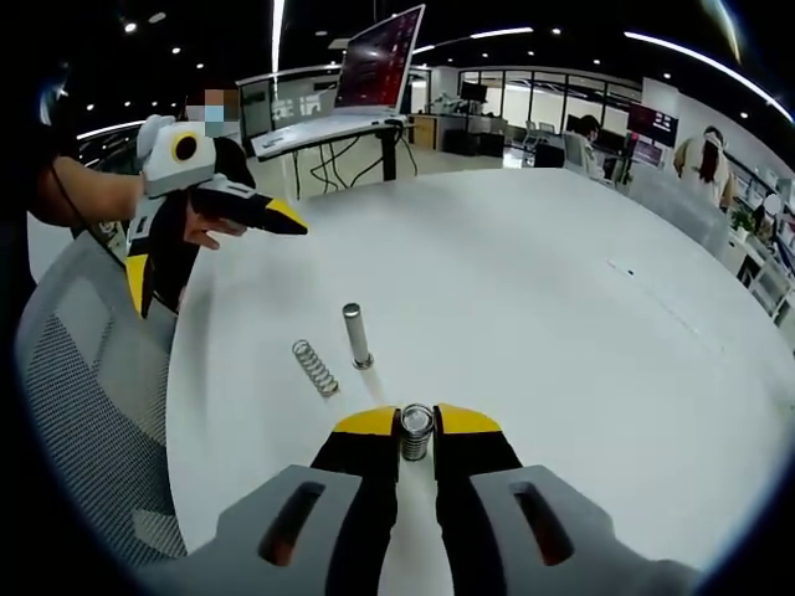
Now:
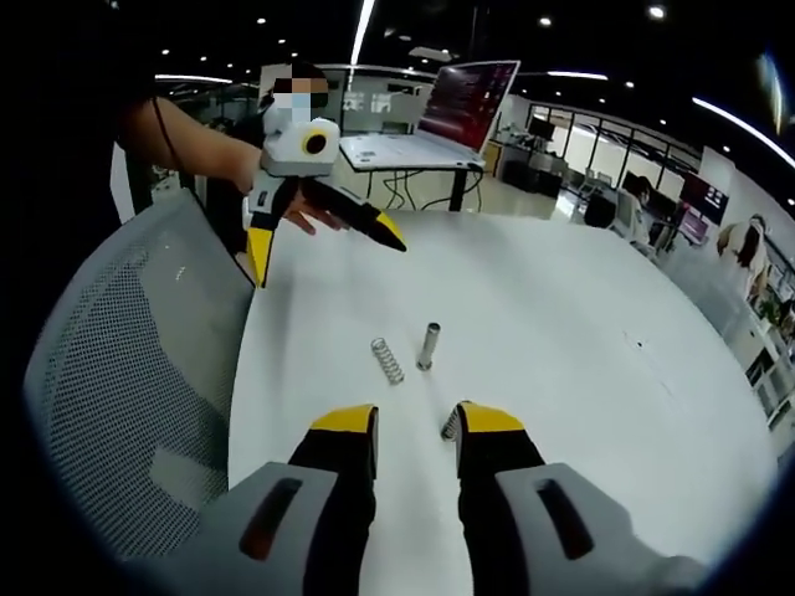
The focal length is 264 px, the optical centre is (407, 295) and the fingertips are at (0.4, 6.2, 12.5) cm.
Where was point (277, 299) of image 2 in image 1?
[196, 320]
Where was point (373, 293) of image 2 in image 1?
[295, 288]
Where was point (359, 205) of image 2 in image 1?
[247, 199]
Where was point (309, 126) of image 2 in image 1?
[174, 130]
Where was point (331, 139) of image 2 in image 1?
[201, 138]
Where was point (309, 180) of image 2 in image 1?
[194, 190]
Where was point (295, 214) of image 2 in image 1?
[197, 233]
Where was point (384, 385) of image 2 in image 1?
[318, 398]
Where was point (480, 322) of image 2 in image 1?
[429, 289]
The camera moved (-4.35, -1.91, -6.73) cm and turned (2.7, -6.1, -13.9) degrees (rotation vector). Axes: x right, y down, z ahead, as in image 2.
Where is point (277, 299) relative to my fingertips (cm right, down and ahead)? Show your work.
Match in image 1: (196, 320)
Lens distortion: too large to triangulate
Estimated depth ≈ 32.0 cm
Right of the camera ≈ -17.3 cm
Down from the camera ≈ 0.6 cm
From the fingertips = (right, down, depth) - fingertips = (-17.3, 0.6, 32.0) - (0.4, 6.2, 12.5) = (-17.7, -5.6, 19.5) cm
Would closing now pinch that exact spot? no
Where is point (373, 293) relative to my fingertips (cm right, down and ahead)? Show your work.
Match in image 1: (295, 288)
Lens distortion: too large to triangulate
Estimated depth ≈ 35.3 cm
Right of the camera ≈ -4.7 cm
Down from the camera ≈ -0.3 cm
From the fingertips = (right, down, depth) - fingertips = (-4.7, -0.3, 35.3) - (0.4, 6.2, 12.5) = (-5.1, -6.5, 22.8) cm
Would closing now pinch that exact spot? no
